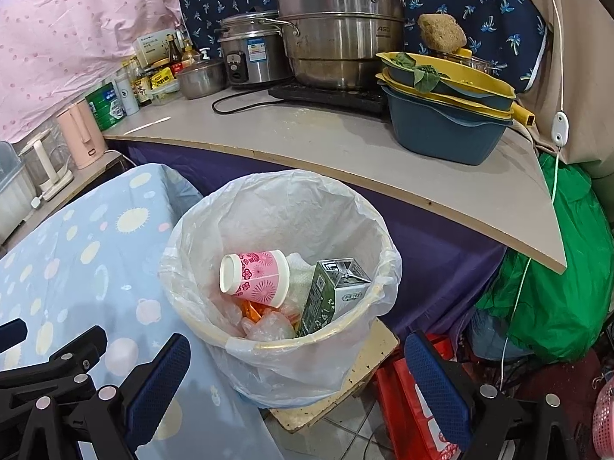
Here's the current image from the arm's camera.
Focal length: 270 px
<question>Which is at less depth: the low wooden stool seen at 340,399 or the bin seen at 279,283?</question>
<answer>The bin.</answer>
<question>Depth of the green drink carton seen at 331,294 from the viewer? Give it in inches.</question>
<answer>The camera is 9.9 in from the green drink carton seen at 331,294.</answer>
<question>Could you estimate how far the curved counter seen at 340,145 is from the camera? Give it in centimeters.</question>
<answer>Roughly 38.8 cm.</answer>
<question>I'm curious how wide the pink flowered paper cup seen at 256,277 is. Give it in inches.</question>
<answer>2.6 in wide.</answer>
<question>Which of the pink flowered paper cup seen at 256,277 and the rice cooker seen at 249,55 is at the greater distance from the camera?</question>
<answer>The rice cooker, it's more distant.</answer>
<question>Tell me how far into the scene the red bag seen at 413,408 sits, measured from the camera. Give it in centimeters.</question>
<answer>That's 57.5 cm.</answer>
